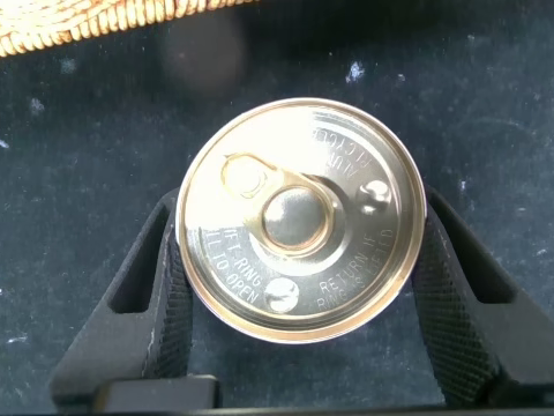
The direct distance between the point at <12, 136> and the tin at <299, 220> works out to 9 centimeters.
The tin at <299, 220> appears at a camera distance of 10 centimeters.
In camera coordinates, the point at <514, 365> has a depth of 7 centimeters.
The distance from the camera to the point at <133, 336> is 8 centimeters.
